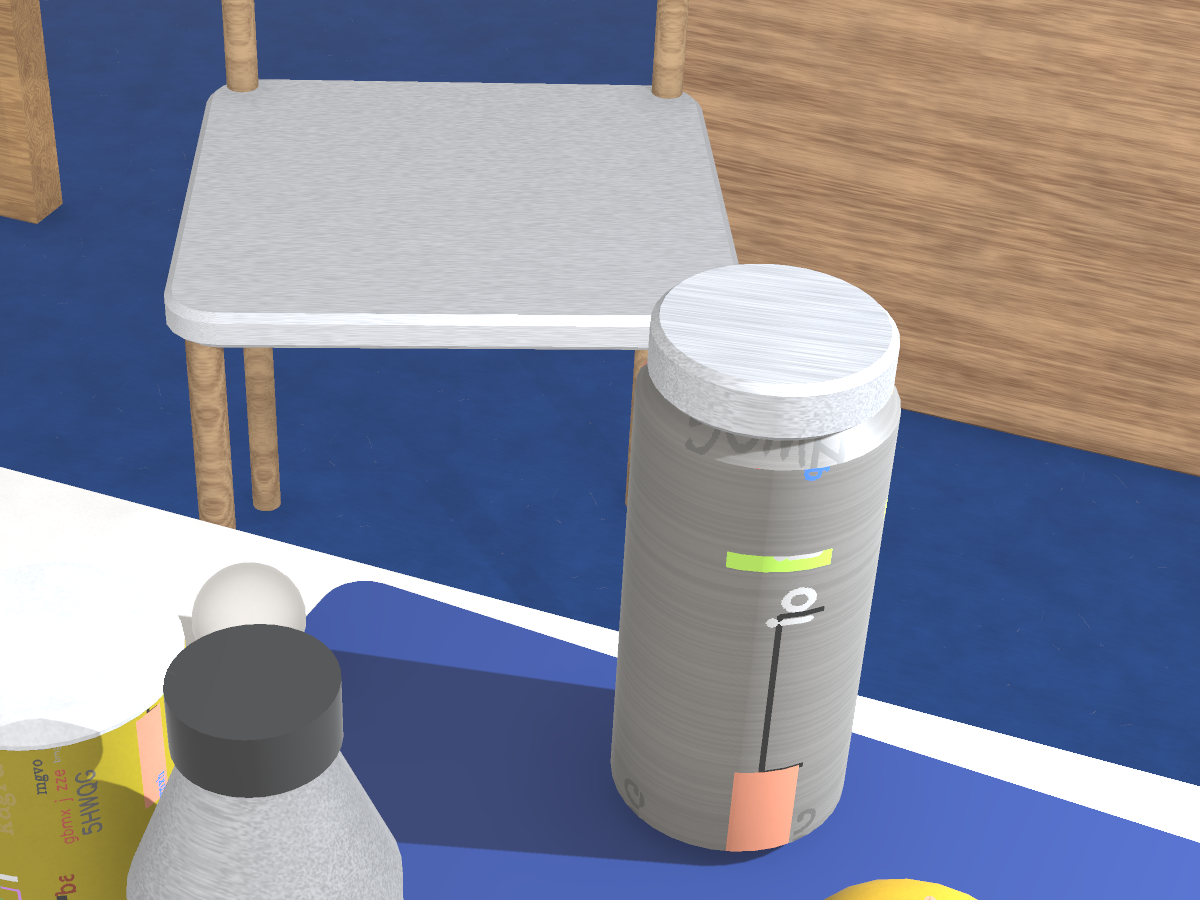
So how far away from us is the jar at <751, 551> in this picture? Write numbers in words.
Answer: Forty-seven centimetres
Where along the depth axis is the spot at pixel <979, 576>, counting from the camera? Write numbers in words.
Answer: Two hundred four centimetres
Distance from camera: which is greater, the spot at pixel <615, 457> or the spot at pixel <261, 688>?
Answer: The spot at pixel <615, 457>
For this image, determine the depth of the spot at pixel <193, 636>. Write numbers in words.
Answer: Sixty centimetres
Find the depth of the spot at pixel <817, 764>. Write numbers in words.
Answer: Fifty-two centimetres
